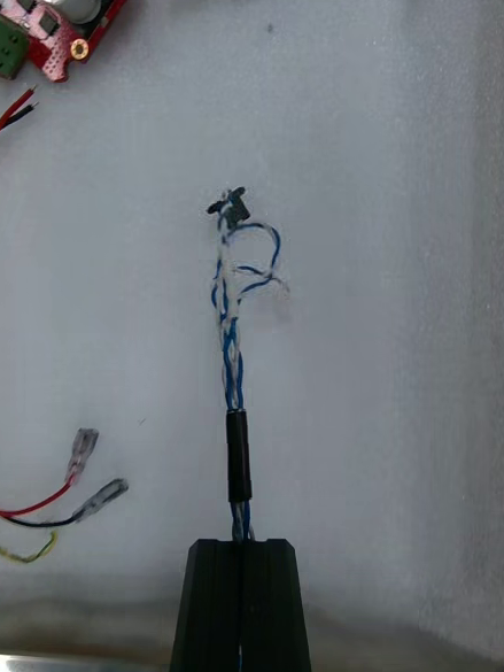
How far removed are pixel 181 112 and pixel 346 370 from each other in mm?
106

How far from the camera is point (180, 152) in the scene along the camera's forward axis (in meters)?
0.16

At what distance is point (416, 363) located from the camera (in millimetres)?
158

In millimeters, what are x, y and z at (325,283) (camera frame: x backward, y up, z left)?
(-157, 18, -25)

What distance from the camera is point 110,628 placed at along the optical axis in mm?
164

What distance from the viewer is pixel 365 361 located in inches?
6.25

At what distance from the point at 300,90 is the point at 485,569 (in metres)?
0.18

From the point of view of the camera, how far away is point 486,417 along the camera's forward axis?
159mm

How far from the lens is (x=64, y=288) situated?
165mm

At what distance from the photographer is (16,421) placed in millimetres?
171

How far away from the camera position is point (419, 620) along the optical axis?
0.16 metres

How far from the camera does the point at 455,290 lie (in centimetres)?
15.4

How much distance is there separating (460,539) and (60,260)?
17.8cm

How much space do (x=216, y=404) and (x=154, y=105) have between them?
0.353 ft

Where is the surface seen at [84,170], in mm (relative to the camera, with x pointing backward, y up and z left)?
(-160, 59, 60)

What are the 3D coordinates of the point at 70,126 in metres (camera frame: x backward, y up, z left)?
(-0.159, 0.075, 0.065)

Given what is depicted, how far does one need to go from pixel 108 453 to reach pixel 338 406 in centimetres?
8.7

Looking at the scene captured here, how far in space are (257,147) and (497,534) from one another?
0.533 feet
